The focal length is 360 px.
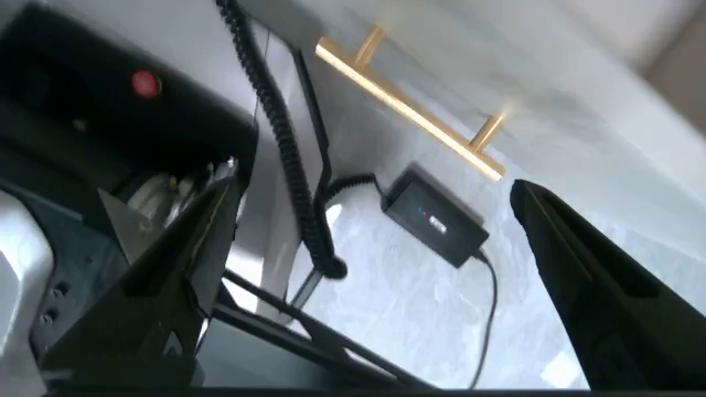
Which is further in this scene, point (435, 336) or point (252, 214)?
point (435, 336)

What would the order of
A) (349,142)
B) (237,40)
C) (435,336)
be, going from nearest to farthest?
(237,40) → (349,142) → (435,336)

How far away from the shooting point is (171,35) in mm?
391

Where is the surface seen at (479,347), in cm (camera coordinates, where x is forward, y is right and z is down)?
(97.2, 34.7, 40.8)

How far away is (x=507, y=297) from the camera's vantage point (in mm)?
875

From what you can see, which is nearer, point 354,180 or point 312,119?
point 312,119

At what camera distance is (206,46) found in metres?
0.39

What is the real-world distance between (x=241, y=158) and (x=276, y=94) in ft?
0.31

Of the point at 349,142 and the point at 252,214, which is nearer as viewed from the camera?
the point at 252,214

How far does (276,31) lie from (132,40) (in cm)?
16.1

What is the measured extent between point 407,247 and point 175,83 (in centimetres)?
58.1

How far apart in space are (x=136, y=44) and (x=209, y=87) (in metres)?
0.09

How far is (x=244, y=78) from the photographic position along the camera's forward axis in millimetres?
406

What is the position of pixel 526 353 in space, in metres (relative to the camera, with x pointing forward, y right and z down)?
(0.964, 0.473, 0.421)

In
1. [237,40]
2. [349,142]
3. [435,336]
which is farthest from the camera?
[435,336]

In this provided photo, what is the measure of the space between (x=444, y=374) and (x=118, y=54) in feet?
3.52

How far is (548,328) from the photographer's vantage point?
0.91m

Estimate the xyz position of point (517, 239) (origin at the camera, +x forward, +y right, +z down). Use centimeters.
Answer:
(79.7, 37.0, 9.4)

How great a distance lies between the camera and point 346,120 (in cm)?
66.8

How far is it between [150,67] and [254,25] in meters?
0.13

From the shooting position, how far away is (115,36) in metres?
0.40

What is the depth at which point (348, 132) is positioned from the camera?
26.95 inches

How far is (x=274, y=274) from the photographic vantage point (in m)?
0.53
